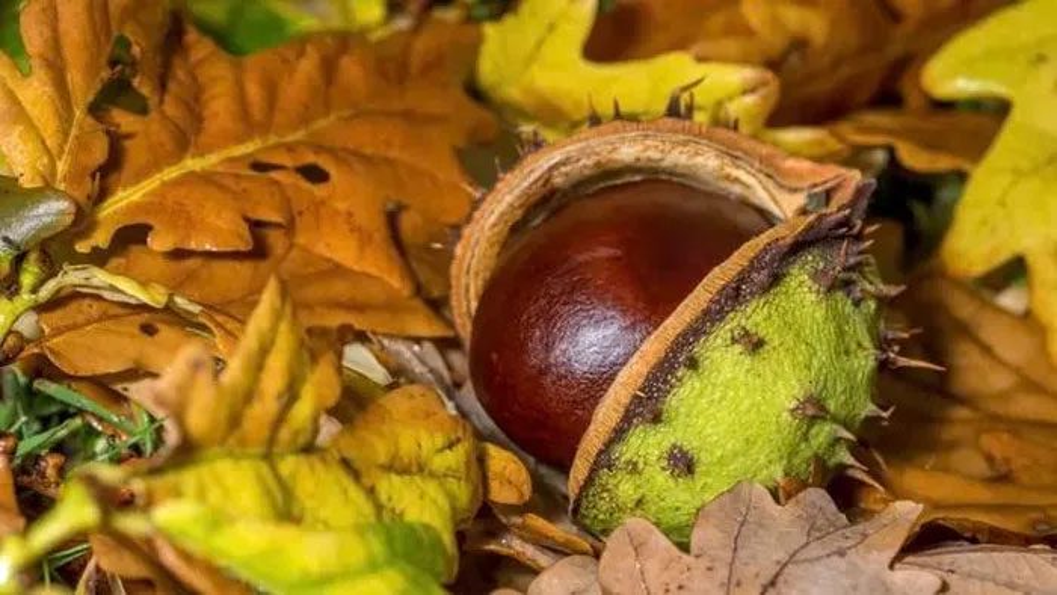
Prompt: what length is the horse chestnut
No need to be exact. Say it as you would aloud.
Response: thirty-three millimetres

